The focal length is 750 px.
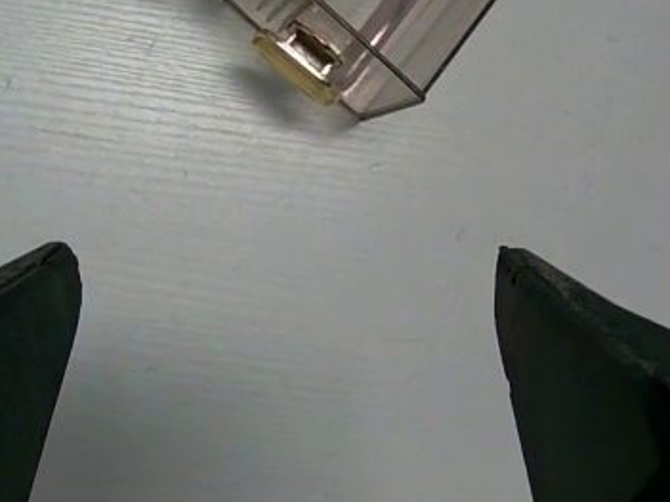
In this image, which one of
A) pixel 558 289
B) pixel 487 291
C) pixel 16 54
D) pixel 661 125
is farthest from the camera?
pixel 661 125

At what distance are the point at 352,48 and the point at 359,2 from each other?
0.066 m

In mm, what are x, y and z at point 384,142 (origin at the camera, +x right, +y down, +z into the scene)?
(21, -47, 321)

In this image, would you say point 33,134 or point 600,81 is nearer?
point 33,134

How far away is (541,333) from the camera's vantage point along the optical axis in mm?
121

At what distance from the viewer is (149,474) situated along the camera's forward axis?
30.0 centimetres

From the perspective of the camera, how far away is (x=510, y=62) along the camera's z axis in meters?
0.337

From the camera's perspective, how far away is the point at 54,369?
0.456 ft

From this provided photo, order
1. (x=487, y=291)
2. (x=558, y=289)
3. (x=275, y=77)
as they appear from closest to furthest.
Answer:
1. (x=558, y=289)
2. (x=275, y=77)
3. (x=487, y=291)

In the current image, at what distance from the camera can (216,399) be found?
0.306m

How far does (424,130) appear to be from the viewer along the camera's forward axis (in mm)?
327

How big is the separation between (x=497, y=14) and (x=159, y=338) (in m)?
0.205

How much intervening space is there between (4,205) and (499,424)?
8.98 inches

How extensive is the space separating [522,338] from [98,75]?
215 mm

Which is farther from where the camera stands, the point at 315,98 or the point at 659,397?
the point at 315,98

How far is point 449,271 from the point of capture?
1.092 ft

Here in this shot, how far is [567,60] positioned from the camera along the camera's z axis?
34.6 cm

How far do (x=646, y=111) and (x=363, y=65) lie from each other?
0.557ft

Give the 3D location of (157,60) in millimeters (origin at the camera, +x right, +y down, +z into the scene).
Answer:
(-71, -76, 291)

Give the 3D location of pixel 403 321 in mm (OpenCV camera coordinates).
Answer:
(29, 30, 328)

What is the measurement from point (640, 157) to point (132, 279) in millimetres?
241

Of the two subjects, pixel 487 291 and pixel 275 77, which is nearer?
pixel 275 77

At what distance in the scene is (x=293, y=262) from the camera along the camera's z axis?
312mm
